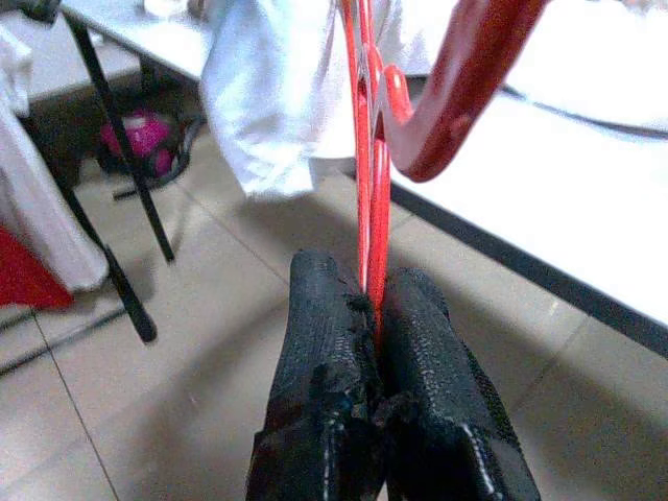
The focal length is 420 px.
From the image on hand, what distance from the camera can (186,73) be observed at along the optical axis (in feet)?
1.31

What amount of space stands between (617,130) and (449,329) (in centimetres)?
29.1

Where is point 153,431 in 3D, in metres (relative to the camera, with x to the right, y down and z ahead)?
(-0.359, 0.371, 0.841)

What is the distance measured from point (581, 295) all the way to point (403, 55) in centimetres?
20.1

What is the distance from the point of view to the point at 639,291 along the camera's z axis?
19.1 centimetres

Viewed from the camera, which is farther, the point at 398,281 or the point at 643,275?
the point at 643,275

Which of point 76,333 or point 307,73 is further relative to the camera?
point 76,333

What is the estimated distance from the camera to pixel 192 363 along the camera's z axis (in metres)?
0.93

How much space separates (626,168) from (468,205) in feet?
0.33

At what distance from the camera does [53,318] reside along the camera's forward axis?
1.08 m

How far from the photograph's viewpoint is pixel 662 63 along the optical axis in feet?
0.93

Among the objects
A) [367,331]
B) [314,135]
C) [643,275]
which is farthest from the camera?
[314,135]

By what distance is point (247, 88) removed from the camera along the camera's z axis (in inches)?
9.74

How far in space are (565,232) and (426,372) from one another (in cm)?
19.2

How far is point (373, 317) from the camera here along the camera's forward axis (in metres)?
0.07

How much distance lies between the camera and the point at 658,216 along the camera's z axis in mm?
218

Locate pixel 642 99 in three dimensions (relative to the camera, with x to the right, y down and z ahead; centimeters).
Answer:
(20.0, -9.5, 27.0)

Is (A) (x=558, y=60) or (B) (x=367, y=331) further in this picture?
(A) (x=558, y=60)

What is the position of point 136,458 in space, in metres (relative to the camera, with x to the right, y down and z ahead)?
(-0.380, 0.409, 0.810)

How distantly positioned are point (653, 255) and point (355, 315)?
0.666 ft

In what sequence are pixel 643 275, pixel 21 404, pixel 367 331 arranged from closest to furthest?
pixel 367 331 → pixel 643 275 → pixel 21 404

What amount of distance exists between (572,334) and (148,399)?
3.070 ft

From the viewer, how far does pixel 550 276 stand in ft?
0.69
